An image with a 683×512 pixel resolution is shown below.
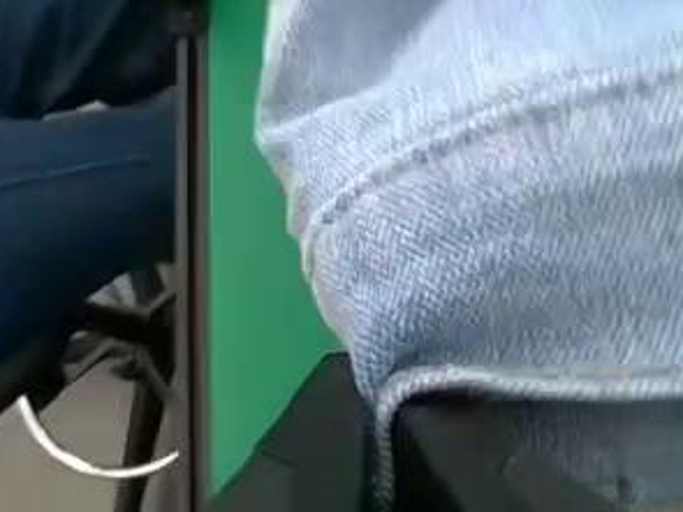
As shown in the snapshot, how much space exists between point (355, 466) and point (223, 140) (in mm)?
319

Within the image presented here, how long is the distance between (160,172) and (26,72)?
164 mm

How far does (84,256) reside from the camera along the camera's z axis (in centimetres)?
60.9

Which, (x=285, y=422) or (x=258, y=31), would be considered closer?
(x=285, y=422)

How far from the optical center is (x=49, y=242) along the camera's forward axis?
58.9 centimetres

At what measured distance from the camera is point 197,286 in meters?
0.36

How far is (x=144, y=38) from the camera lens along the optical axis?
0.70 metres

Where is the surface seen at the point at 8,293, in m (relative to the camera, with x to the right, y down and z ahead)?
(-0.271, 0.030, 0.592)

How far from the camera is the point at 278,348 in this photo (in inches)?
13.34

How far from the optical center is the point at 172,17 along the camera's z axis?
0.40 m

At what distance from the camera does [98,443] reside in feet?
4.71

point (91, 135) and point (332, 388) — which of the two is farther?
point (91, 135)

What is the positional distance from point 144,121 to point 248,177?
30.0 cm

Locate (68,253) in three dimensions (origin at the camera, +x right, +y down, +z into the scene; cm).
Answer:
(-22.3, -0.2, 59.9)

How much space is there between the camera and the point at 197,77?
15.26 inches

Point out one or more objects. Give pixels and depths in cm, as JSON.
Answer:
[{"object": "stitched hem", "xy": [383, 392], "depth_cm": 8.9}]

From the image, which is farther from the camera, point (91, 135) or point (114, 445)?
point (114, 445)

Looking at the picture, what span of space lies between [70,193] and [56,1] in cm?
18.5
